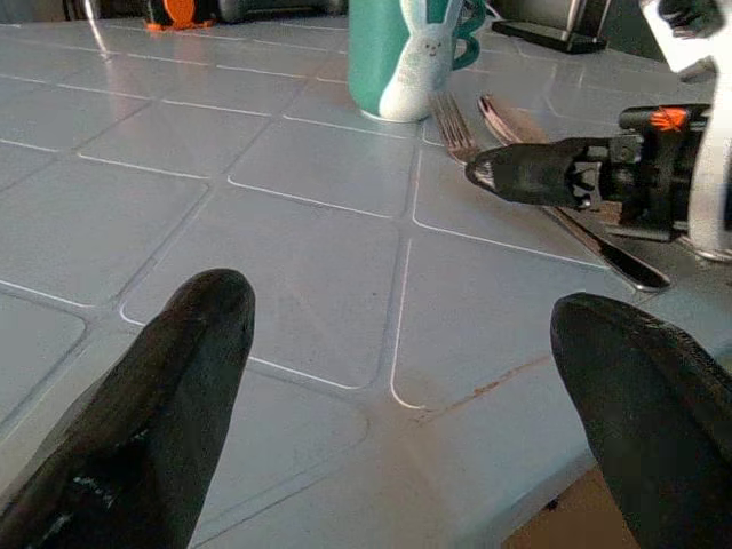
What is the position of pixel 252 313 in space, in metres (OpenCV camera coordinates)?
(-0.026, 0.009, 0.102)

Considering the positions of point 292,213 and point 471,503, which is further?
point 292,213

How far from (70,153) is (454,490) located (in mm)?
291

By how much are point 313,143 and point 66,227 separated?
152 mm

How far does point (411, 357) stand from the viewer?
165mm

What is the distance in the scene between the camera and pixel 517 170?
0.724ft

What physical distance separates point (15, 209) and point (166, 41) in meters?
0.373

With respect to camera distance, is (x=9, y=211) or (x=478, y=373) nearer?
(x=478, y=373)

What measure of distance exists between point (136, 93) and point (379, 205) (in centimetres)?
25.7

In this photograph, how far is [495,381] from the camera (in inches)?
6.25

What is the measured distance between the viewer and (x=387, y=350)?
0.167 m

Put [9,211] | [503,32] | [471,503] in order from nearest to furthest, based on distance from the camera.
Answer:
[471,503] → [9,211] → [503,32]

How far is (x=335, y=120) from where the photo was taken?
0.336 meters

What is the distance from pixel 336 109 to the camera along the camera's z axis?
35.5cm

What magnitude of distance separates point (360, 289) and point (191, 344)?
0.124m

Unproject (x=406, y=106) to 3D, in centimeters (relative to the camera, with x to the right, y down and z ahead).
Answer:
(2.6, -11.8, 32.7)

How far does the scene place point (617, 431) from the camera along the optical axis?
3.02 inches

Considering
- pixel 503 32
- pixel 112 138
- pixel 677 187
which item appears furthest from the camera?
pixel 503 32

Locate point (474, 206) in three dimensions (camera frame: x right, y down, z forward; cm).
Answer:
(5.7, -3.6, 25.1)

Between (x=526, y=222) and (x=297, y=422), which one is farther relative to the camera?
(x=526, y=222)

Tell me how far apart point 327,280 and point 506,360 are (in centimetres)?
7.8

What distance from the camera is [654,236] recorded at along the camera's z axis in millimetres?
196

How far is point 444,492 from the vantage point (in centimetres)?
12.7
